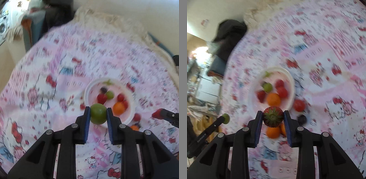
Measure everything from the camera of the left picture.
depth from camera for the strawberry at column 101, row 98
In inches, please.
10.9 inches

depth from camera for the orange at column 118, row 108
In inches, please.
10.3 inches

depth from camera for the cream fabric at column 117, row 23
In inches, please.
37.9 inches

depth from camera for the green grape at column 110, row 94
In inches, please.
11.7 inches

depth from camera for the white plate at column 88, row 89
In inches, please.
11.4 inches

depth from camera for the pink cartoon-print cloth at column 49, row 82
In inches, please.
10.0 inches

